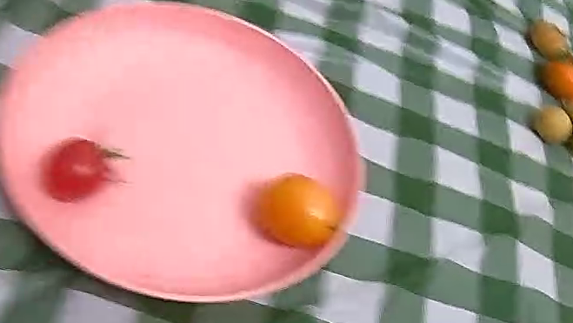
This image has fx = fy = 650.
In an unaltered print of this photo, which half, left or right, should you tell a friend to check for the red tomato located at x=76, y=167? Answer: Left.
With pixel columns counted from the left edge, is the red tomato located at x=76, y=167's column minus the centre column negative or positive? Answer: Negative.
